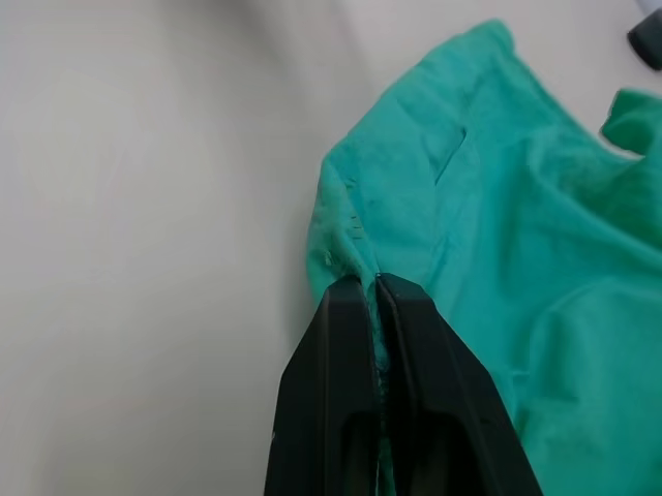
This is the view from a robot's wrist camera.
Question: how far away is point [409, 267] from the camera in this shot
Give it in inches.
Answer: 4.8

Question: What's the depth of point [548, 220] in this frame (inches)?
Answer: 6.9

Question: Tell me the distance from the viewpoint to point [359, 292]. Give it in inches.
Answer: 3.1

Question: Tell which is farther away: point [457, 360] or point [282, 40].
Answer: point [282, 40]

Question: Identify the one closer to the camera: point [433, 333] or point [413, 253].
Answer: point [433, 333]

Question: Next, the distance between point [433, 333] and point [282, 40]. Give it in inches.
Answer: 7.3

